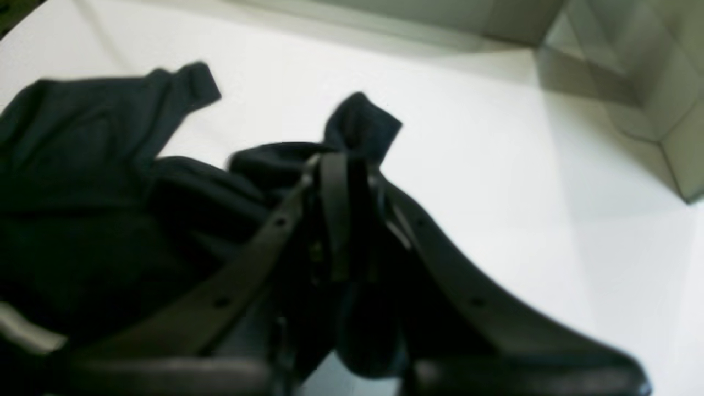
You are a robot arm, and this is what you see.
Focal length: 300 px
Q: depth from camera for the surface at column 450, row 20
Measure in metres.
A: 0.535 m
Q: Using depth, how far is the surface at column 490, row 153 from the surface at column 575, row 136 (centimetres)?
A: 14.4 cm
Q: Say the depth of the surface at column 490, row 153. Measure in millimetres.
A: 378 mm
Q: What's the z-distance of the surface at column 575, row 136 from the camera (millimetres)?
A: 416 mm
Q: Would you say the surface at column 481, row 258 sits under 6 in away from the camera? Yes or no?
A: No
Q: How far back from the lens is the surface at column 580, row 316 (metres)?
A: 0.268 m
